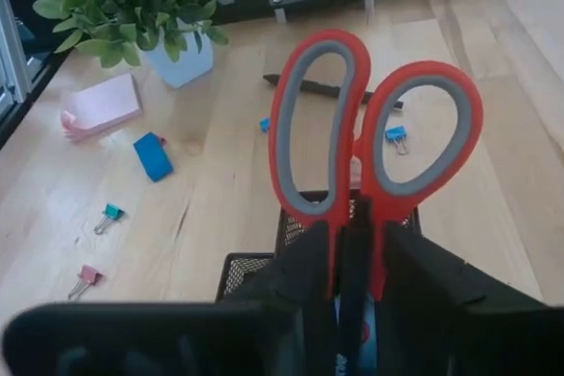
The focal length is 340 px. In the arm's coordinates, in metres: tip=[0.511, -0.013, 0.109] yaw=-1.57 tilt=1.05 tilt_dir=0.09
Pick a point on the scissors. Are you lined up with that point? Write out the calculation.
Scissors: at (394, 197)
Where the gripper would land if lowered vertically: (355, 244)
Error right in the picture ~ 0.014 m
Error up in the picture ~ 0.014 m
Picture right, in the arm's axes = (cos(yaw), sin(yaw)) = (cos(-1.57), sin(-1.57)) = (0.001, -1.000)
Picture up, in the arm's axes = (-sin(yaw), cos(yaw)) = (1.000, 0.001)
Move = error right * picture right + error up * picture up = 0.014 * (0.001, -1.000) + 0.014 * (1.000, 0.001) = (0.014, -0.014) m
Goal = tip + move = (0.511, -0.013) + (0.014, -0.014) = (0.525, -0.027) m
Length of the move = sqrt(0.014**2 + (-0.014)**2) = 0.01980 m
Lined up (within 0.02 m)? 0.01980 < 0.02, so yes
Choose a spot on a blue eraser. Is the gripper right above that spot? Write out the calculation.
Blue eraser: at (158, 166)
Where the gripper would land if lowered vertically: (355, 244)
Error right in the picture ~ -0.170 m
Error up in the picture ~ 0.146 m
Picture right, in the arm's axes = (cos(yaw), sin(yaw)) = (cos(-1.57), sin(-1.57)) = (0.001, -1.000)
Picture up, in the arm's axes = (-sin(yaw), cos(yaw)) = (1.000, 0.001)
Move = error right * picture right + error up * picture up = -0.170 * (0.001, -1.000) + 0.146 * (1.000, 0.001) = (0.146, 0.170) m
Goal = tip + move = (0.511, -0.013) + (0.146, 0.170) = (0.657, 0.157) m
Length of the move = sqrt(0.146**2 + 0.170**2) = 0.224 m
Lined up (within 0.02 m)? 0.224 >= 0.02, so no
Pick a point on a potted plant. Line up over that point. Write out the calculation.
Potted plant: at (113, 26)
Where the gripper would land if lowered vertically: (355, 244)
Error right in the picture ~ -0.191 m
Error up in the picture ~ 0.229 m
Picture right, in the arm's axes = (cos(yaw), sin(yaw)) = (cos(-1.57), sin(-1.57)) = (0.001, -1.000)
Picture up, in the arm's axes = (-sin(yaw), cos(yaw)) = (1.000, 0.001)
Move = error right * picture right + error up * picture up = -0.191 * (0.001, -1.000) + 0.229 * (1.000, 0.001) = (0.229, 0.191) m
Goal = tip + move = (0.511, -0.013) + (0.229, 0.191) = (0.740, 0.178) m
Length of the move = sqrt(0.229**2 + 0.191**2) = 0.298 m
Lined up to begin with (within 0.02 m)? 0.298 >= 0.02, so no
